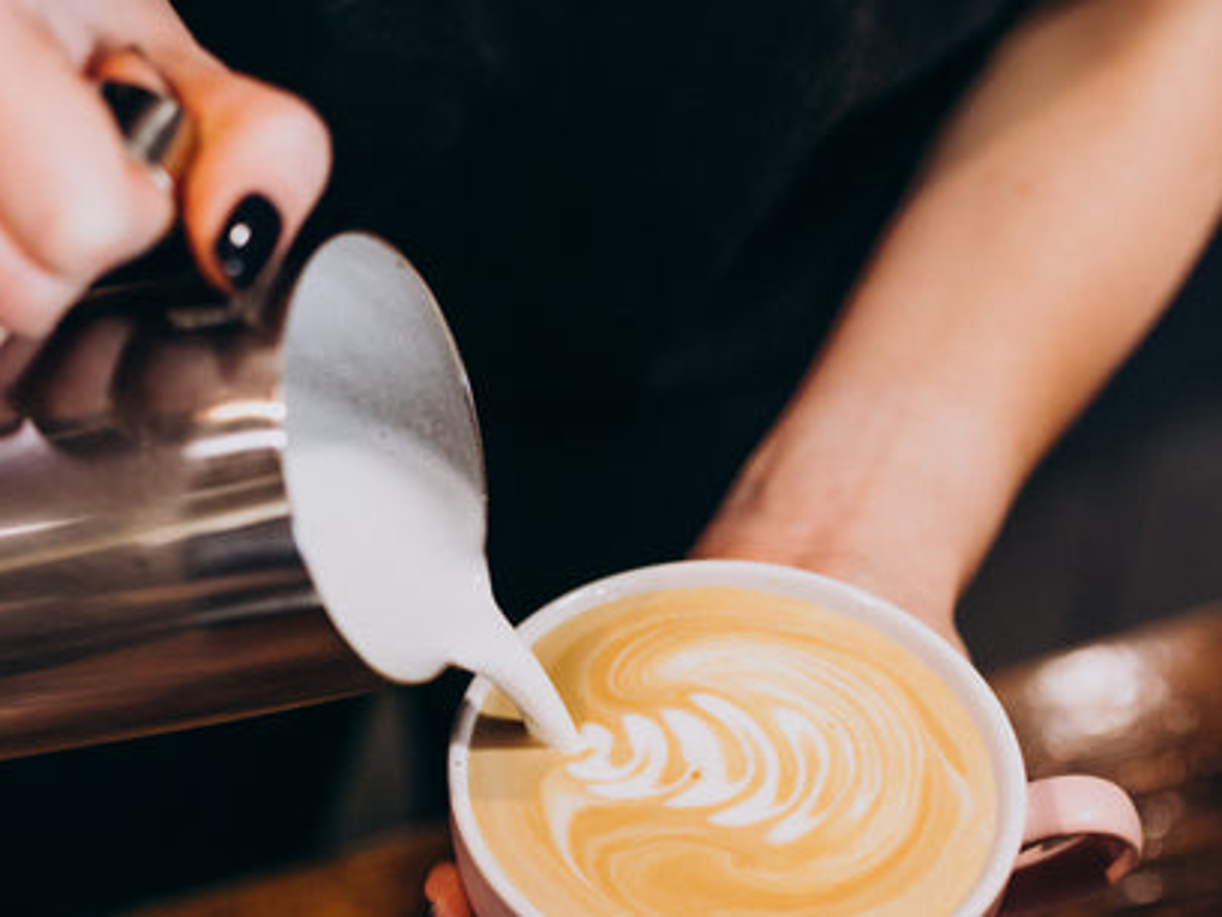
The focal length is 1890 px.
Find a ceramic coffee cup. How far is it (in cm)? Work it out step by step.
Position in the image: (744, 783)
Opposite edges: (456, 807), (1139, 825)
Size in pixels = √((1139 − 456)² + (825 − 807)²) = 683 px
Actual size ≈ 13.2 cm
Depth = focal length × actual size ÷ size in pixels = 1890 × 13.2 ÷ 683 = 36.5 cm
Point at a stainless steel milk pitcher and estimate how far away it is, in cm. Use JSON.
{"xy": [112, 510], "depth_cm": 30.5}
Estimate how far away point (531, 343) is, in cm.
52.3
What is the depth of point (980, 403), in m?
0.468
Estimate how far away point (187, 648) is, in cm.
31.7
